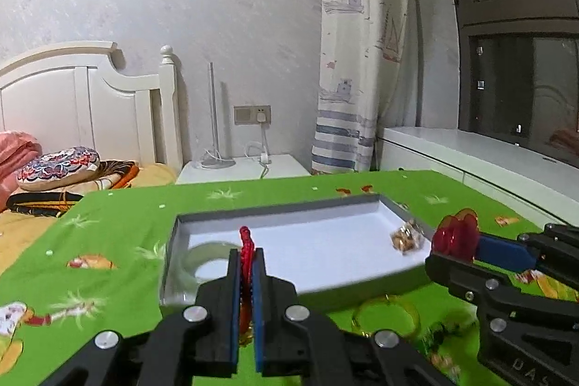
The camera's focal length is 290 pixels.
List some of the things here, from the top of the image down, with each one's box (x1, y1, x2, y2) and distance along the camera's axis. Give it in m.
1. patterned pillow: [17, 147, 99, 192], 0.912 m
2. white nightstand: [176, 154, 310, 184], 1.173 m
3. white shallow tray: [161, 195, 432, 306], 0.320 m
4. pale green jade bangle: [176, 242, 239, 300], 0.294 m
5. yellow bangle: [351, 294, 421, 340], 0.223 m

